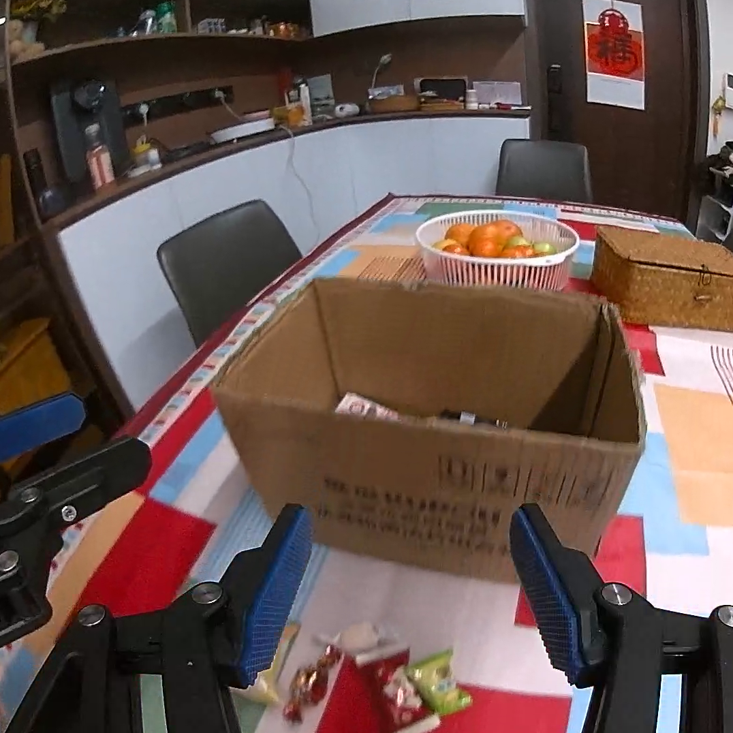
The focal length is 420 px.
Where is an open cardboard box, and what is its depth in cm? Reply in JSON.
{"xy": [439, 466], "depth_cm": 19.9}
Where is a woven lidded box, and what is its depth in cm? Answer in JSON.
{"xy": [677, 284], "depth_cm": 47.3}
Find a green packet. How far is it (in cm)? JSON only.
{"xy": [439, 682], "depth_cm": 20.6}
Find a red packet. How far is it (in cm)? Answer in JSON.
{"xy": [395, 695], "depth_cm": 20.0}
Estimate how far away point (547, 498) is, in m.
0.193
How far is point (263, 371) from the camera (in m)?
0.276
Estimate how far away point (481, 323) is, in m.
0.306
